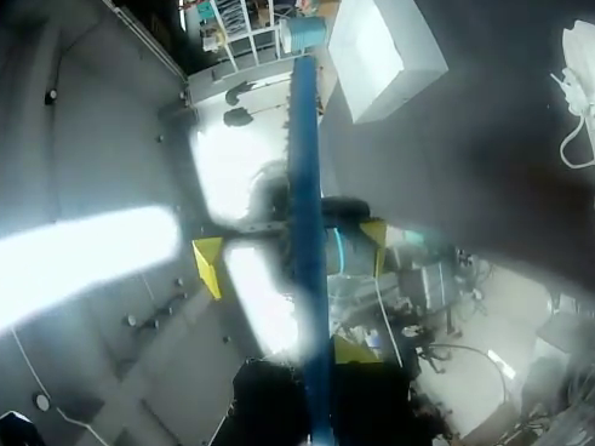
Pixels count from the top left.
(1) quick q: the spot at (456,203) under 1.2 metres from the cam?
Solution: Yes.
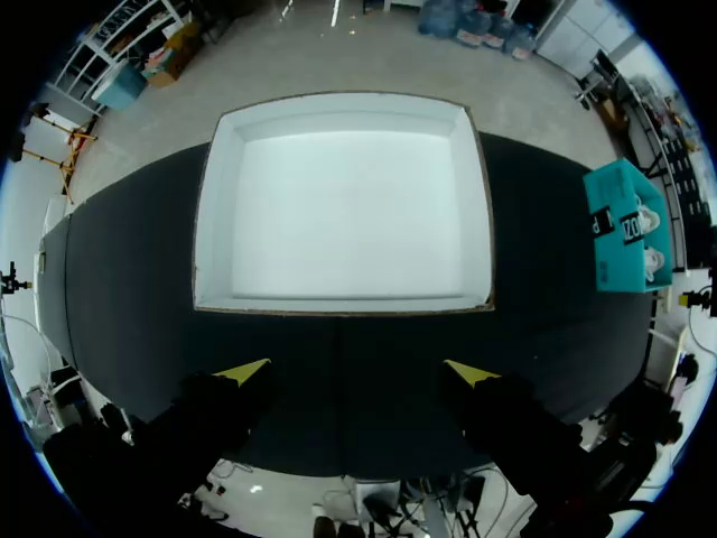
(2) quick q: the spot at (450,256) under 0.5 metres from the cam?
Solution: Yes.
